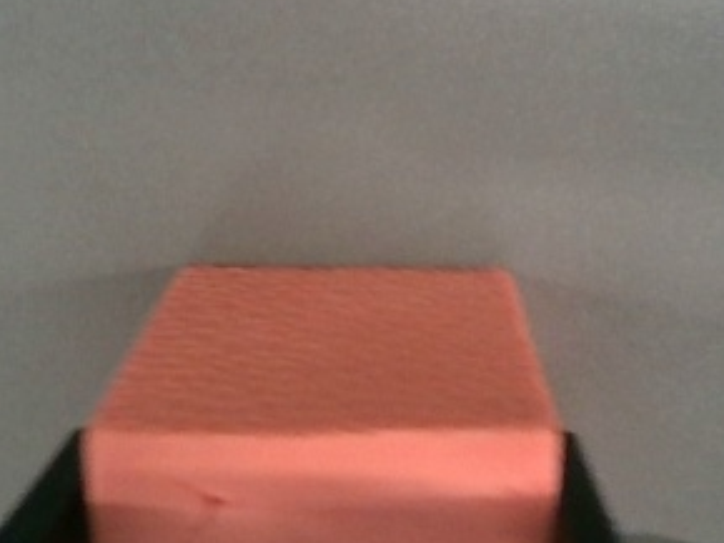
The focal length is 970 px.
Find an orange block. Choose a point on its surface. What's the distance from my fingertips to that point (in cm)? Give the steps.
Where the fingertips would meet: at (322, 507), depth ≈ 16.4 cm
Orange block: at (321, 444), depth ≈ 12.0 cm
Forward = object depth - fingertip depth = 12.0 - 16.4 = -4.4 cm
Right of the fingertips ≈ 0.3 cm
Down from the fingertips ≈ -2.5 cm
Straight-line distance = √(forward² + right² + down²) = √((-4.4)² + 0.3² + (-2.5)²) = 5.1 cm
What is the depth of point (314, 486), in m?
0.120
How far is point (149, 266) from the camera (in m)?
0.176
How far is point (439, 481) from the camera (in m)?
0.121
